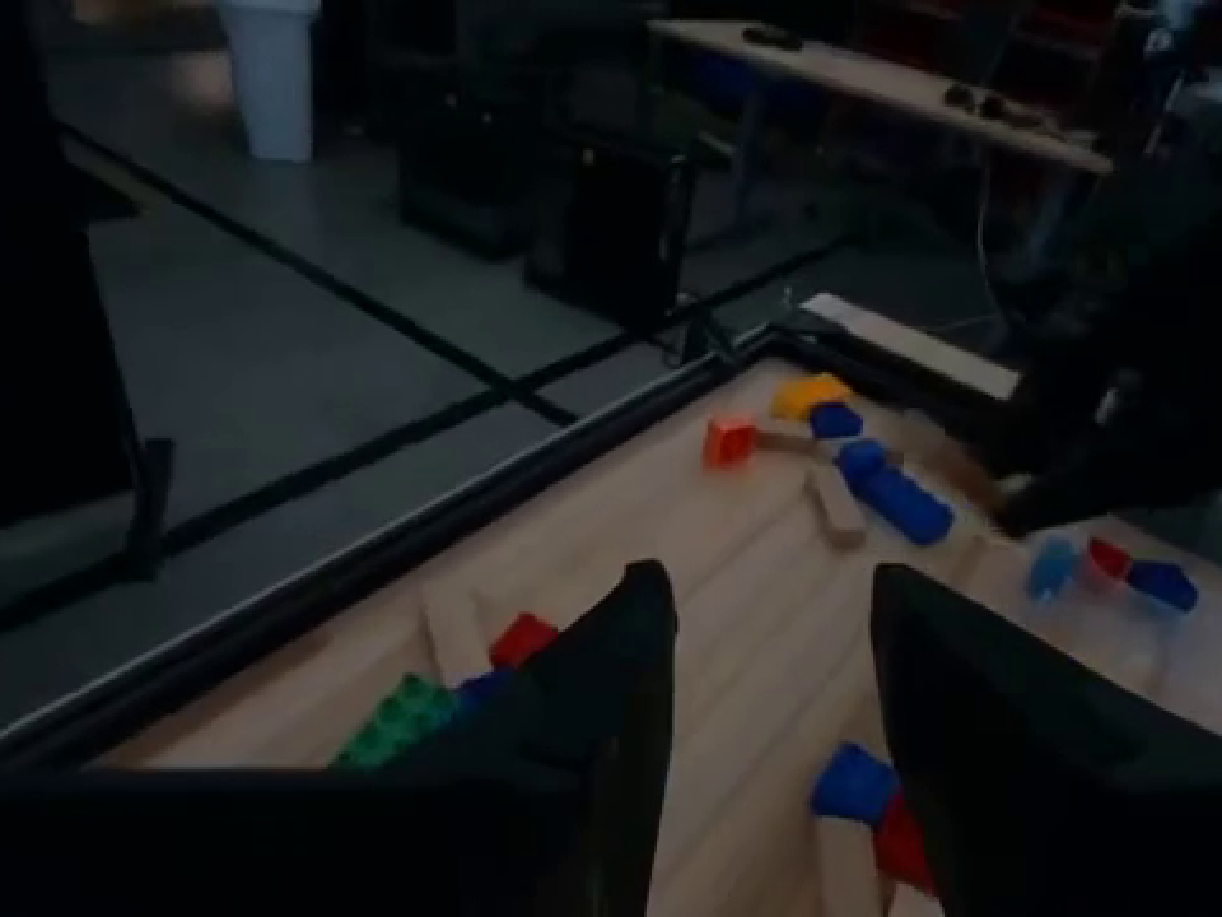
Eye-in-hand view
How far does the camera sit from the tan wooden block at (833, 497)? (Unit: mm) 594 mm
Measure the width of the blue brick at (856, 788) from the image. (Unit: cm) 3.2 cm
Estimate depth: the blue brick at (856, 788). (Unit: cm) 38.9 cm
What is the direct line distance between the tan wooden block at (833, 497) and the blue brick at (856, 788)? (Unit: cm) 24.3 cm
